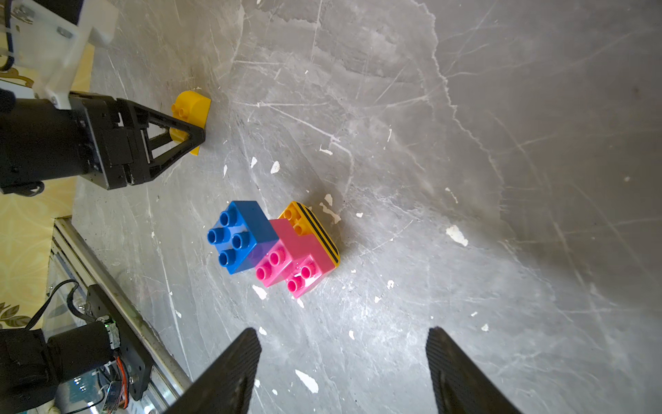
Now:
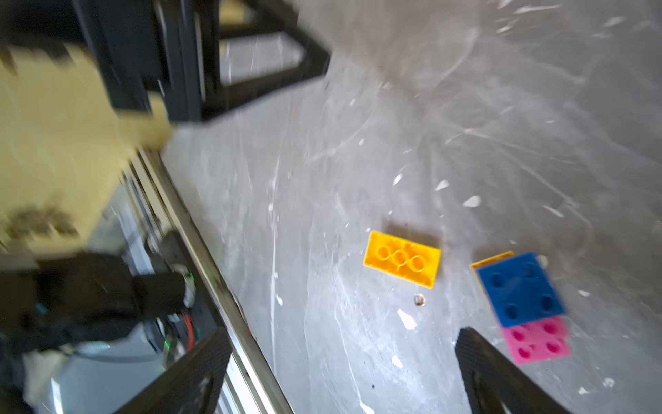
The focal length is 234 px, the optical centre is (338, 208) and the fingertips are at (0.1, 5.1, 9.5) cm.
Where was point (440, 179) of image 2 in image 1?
[251, 157]
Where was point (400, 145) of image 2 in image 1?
[220, 138]
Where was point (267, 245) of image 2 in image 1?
[159, 269]
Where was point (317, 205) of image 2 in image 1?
[181, 218]
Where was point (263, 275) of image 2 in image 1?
[163, 296]
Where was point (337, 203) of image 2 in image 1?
[193, 209]
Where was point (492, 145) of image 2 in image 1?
[275, 110]
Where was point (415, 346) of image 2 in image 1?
[270, 312]
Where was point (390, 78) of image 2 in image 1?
[198, 81]
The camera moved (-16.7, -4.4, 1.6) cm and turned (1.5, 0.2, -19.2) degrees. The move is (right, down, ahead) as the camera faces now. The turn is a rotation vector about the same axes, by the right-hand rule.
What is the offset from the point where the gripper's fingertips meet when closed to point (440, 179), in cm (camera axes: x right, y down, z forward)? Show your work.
Same point in image 1: (251, 157)
Lens distortion: small
Corrected for the turn = (251, 157) rotated by (-1.5, -0.2, 19.2) degrees = (271, 138)
Disparity in x = 271 - 440 = -169 px
Pixels from centre = 271 - 338 = -67 px
Depth = (focal length × move right - pixels from centre × move ahead) / disparity = (234 × (-16.7) - (-67) × 1.6) / (-169) = (-3907.8 - (-107.2)) / (-169) = -3800.6 / (-169) = 22.5 cm
Right of the camera ≈ 9.8 cm
Down from the camera ≈ -2.6 cm
From the fingertips = (right, down, depth) - fingertips = (9.8, -2.6, 22.5) - (0.1, 5.1, 9.5) = (9.7, -7.7, 13.0) cm
Between the fingers? no
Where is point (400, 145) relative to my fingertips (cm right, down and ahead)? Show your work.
Same point in image 1: (220, 138)
Lens distortion: small
Corrected for the turn = (220, 138) rotated by (-1.5, -0.2, 19.2) degrees = (248, 110)
Disparity in x = 248 - 400 = -152 px
Pixels from centre = 248 - 338 = -90 px
Depth = (focal length × move right - pixels from centre × move ahead) / disparity = (234 × (-16.7) - (-90) × 1.6) / (-152) = (-3907.8 - (-144)) / (-152) = -3763.8 / (-152) = 24.8 cm
Right of the camera ≈ 6.6 cm
Down from the camera ≈ -6.2 cm
From the fingertips = (right, down, depth) - fingertips = (6.6, -6.2, 24.8) - (0.1, 5.1, 9.5) = (6.5, -11.3, 15.3) cm
Between the fingers? no
